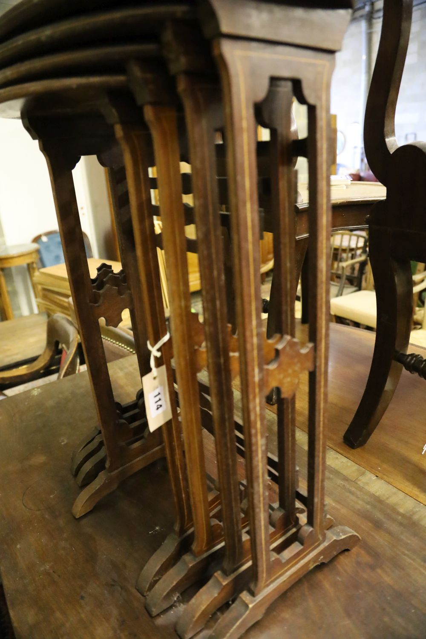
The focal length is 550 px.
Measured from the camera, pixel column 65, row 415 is 109.8 cm away.
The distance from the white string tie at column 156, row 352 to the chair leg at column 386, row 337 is 41.8 cm.
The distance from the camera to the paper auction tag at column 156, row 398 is 65.3 cm.
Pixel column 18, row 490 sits 89.1 cm from the camera.
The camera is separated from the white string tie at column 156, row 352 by 63.3 cm.
